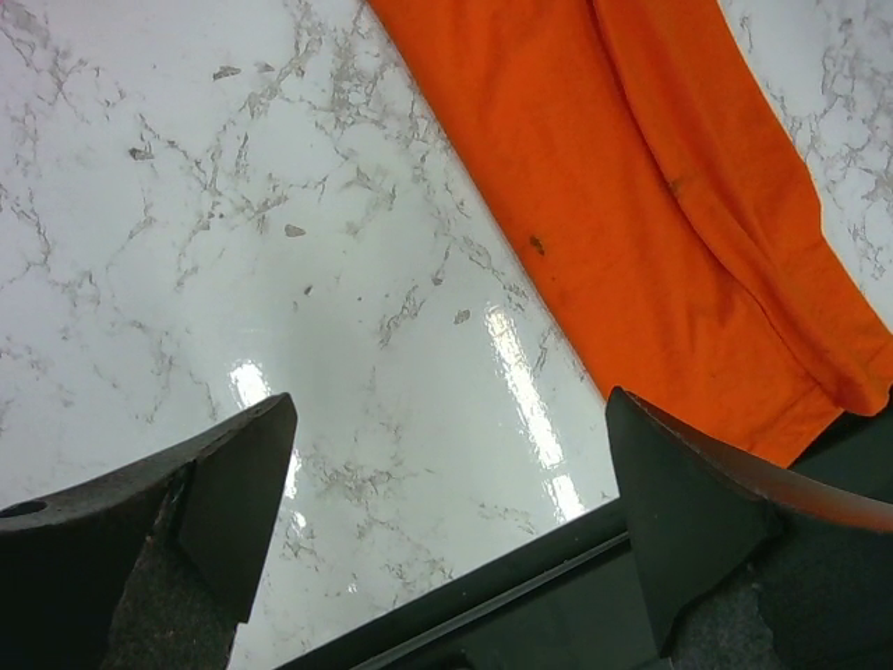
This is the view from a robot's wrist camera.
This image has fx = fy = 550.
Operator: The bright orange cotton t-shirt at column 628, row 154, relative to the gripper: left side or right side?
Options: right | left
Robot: right
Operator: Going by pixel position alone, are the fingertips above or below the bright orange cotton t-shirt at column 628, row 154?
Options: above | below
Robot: below
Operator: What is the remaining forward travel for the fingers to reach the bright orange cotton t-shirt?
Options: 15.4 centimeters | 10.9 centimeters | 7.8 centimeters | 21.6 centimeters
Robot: 21.6 centimeters
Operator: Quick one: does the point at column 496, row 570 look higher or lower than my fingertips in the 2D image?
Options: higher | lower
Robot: lower
